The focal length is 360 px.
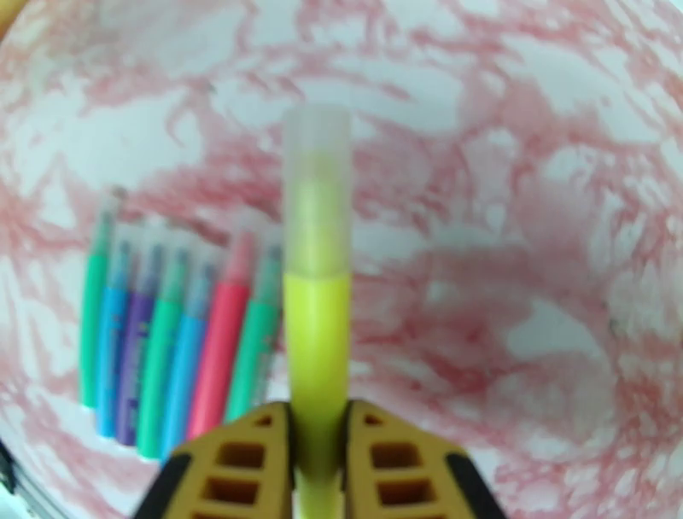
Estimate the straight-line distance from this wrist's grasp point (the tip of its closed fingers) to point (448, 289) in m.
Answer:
0.090

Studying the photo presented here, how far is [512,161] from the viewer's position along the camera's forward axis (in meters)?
0.156

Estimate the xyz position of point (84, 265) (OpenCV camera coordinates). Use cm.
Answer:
(-14.9, 1.2, 18.5)

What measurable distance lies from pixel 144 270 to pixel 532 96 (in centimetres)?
23.2

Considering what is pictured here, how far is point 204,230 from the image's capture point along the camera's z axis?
0.174m

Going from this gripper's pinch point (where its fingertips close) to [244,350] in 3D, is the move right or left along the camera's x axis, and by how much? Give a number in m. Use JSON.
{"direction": "left", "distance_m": 0.037}

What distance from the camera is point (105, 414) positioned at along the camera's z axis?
0.156 meters

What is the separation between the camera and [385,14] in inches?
6.98

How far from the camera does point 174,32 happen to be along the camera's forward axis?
0.655ft

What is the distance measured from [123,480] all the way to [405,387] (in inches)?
7.52

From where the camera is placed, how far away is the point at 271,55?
0.183 m

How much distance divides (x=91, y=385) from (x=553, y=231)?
0.264 metres

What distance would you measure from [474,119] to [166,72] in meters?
0.188

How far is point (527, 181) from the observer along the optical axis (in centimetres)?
15.4

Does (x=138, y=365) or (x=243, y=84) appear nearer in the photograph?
(x=138, y=365)

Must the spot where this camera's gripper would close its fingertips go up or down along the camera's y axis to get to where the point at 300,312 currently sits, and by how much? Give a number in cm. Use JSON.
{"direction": "up", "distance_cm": 3.5}

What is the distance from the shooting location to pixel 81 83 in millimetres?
210

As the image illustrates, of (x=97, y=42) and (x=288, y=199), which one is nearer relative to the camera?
(x=288, y=199)

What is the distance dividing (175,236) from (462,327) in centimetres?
14.9

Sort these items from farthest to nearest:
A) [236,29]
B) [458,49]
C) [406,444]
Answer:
[236,29] > [458,49] > [406,444]

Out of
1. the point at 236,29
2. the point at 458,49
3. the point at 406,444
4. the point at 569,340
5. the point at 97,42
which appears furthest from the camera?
the point at 97,42

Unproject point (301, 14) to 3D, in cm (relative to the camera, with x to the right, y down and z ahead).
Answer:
(-1.2, -14.3, 18.5)

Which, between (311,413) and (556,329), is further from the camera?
(556,329)

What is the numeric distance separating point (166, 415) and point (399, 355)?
12.0 centimetres

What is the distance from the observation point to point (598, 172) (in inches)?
5.80

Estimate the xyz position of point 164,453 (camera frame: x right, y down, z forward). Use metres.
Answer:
(-0.084, 0.110, 0.150)

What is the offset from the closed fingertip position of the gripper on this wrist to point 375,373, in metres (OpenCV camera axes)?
(0.022, 0.009, 0.064)
